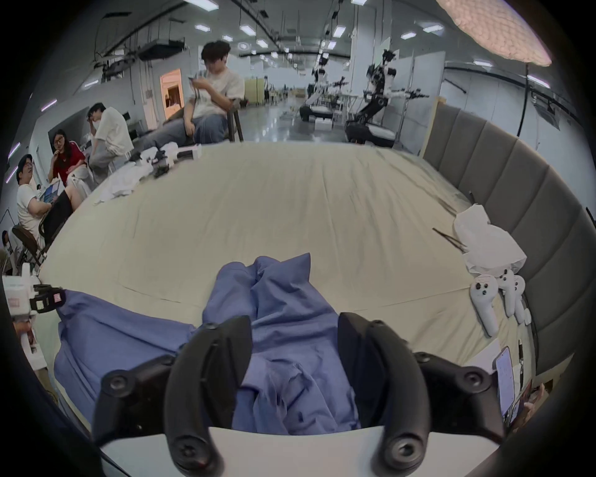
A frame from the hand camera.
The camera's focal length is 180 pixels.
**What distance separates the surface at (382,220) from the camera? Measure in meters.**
0.378 meters

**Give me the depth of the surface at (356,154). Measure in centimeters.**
66.3 centimeters

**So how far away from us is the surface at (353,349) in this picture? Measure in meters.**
0.085 meters

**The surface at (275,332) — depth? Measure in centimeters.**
20.2 centimeters

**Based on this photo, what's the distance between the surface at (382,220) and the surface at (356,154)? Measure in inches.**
16.8 inches

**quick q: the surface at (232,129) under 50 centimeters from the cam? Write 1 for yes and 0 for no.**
0

